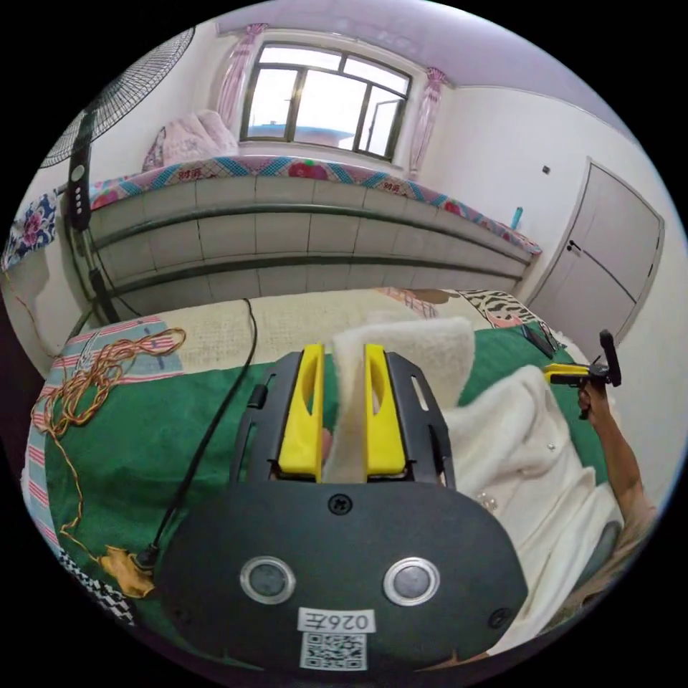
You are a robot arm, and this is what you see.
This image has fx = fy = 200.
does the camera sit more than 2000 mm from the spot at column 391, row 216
No
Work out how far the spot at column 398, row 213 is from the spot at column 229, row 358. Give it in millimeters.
~869 mm
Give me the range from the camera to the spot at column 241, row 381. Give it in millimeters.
~247 mm
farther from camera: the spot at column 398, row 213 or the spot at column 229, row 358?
The spot at column 398, row 213
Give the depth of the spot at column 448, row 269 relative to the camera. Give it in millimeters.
~1118 mm
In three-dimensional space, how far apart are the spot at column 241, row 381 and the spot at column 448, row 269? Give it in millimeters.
~1296 mm
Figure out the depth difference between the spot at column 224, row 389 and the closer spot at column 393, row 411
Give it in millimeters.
~152 mm
